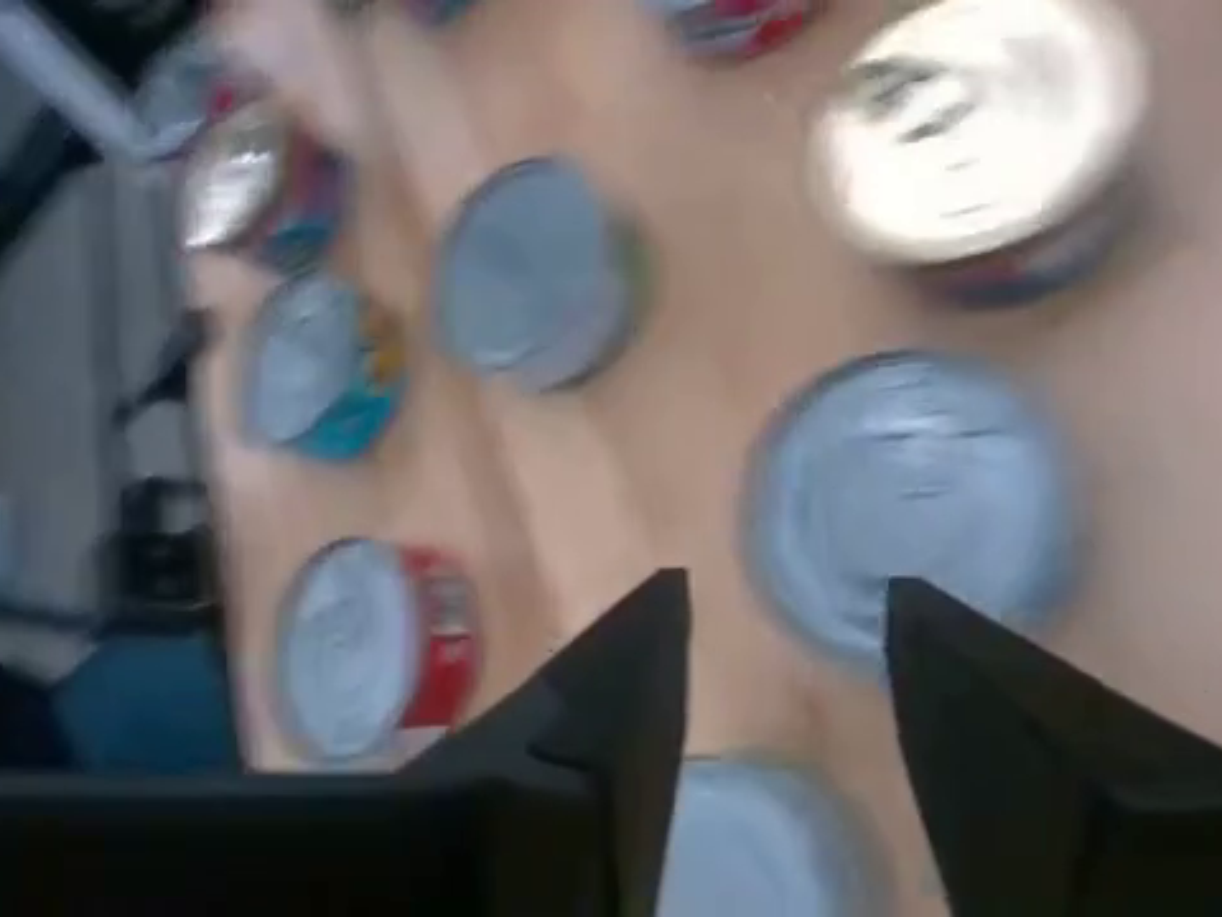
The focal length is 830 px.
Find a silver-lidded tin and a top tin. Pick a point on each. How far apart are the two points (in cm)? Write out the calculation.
Silver-lidded tin: pixel (905, 467), depth ≈ 21.8 cm
Top tin: pixel (978, 126), depth ≈ 21.7 cm
Gap across the image ≈ 9.2 cm
Depth gap = 21.8 − 21.7 = 0.1 cm
Total distance = √(gap across the image² + depth gap²) = √(9.2² + 0.1²) = 9.2 cm
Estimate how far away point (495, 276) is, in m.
0.316
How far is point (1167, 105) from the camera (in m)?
0.233
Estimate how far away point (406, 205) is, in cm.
40.8
